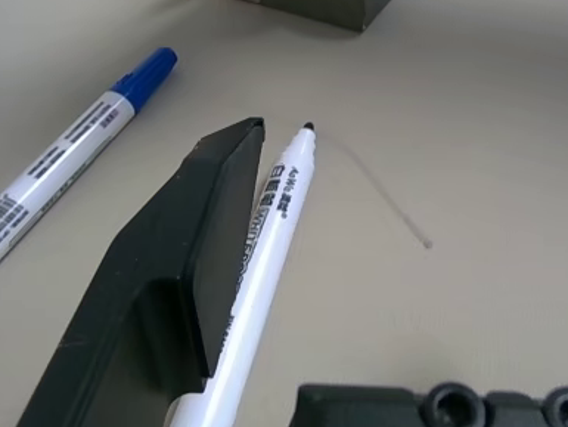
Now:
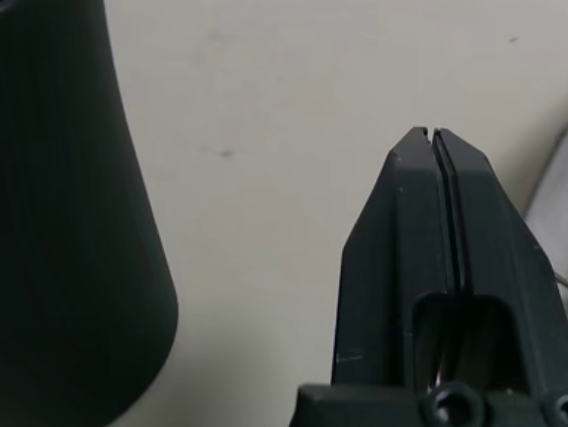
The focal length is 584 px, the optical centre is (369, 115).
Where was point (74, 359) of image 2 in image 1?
out of view
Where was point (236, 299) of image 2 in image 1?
[23, 54]
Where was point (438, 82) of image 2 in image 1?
out of view
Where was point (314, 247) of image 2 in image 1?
[79, 20]
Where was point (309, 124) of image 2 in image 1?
out of view
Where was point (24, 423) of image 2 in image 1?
out of view
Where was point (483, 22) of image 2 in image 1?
out of view
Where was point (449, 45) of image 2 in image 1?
out of view
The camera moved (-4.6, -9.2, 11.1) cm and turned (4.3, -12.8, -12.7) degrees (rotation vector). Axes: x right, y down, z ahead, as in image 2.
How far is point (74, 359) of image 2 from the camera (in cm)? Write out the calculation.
Same point in image 1: out of view, so can't triangulate
Depth by eye ~ 13.3 cm
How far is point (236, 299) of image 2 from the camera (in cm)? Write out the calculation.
Same point in image 1: (23, 54)
Lens distortion: small
Without the rotation = (23, 54) rotated by (-4.3, 12.8, 12.7) degrees = (197, 48)
Disparity in y = 48 - 299 = -251 px
Pixels from centre = 48 - 115 = -67 px
Depth = (focal length * move down - pixels from centre * move ahead) / disparity = (584 * (-9.2) - (-67) * 11.1) / (-251) = (-5372.8 - (-743.7)) / (-251) = -4629.1 / (-251) = 18.4 cm
